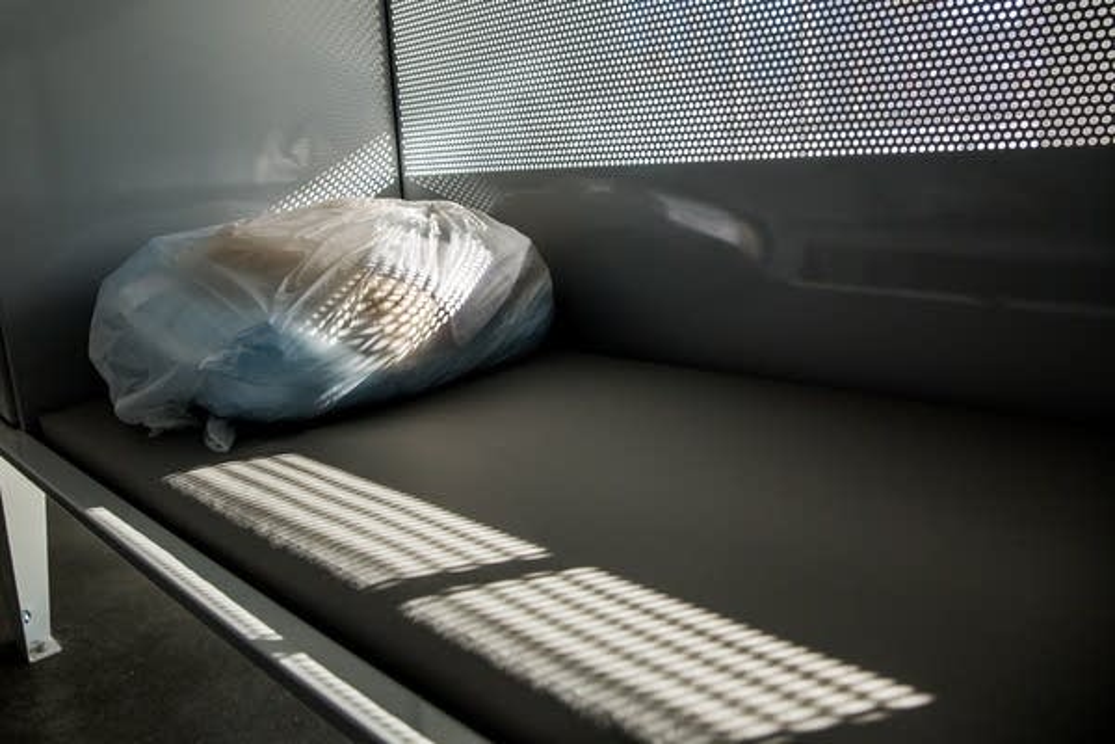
Input: What distance separates the point at (801, 26) from the camera? A rough figure will do.
Output: 1.4 meters
Input: distance the plastic bag seen at (313, 311) and the point at (326, 173)
A rough figure will do.
Output: 0.5 meters
Input: Which has more distance from the camera: the point at (32, 358) or the plastic bag seen at (313, 311)?
Output: the point at (32, 358)
Input: Can you estimate how far the point at (892, 84) is from the point at (32, 358)? A rough figure will do.
Output: 1.2 meters
Input: Find which of the point at (326, 173) and the point at (892, 84) lies farther from the camera.
Output: the point at (326, 173)
